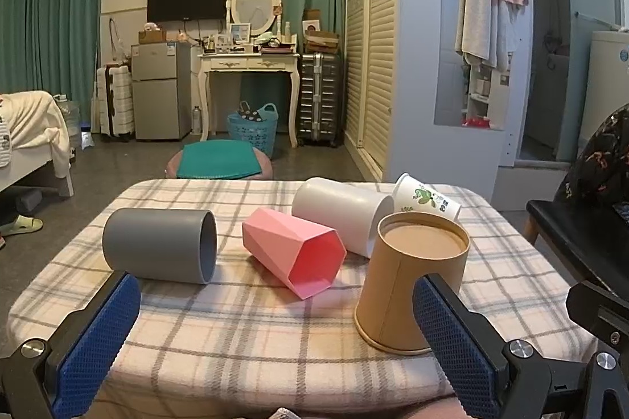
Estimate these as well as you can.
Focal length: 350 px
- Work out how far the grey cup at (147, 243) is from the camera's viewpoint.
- Roughly 29.8 centimetres.
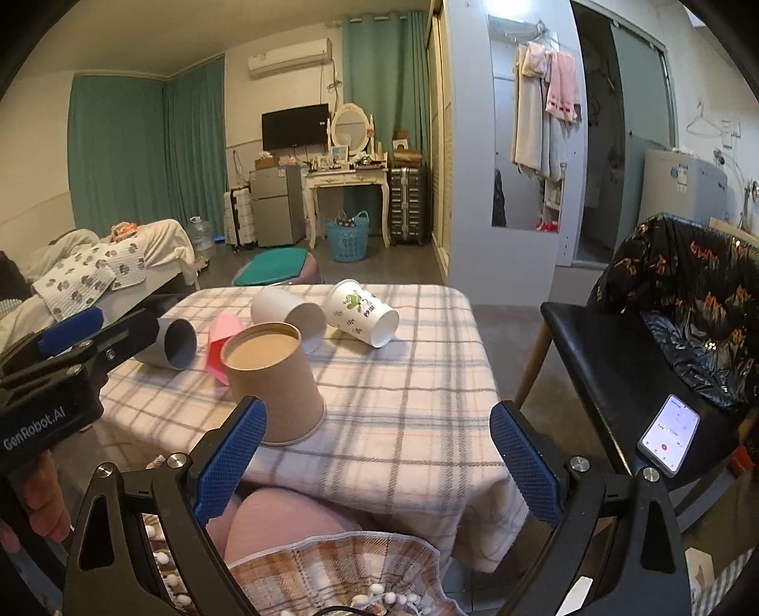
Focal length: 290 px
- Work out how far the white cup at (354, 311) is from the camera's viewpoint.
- Roughly 36.1 centimetres.
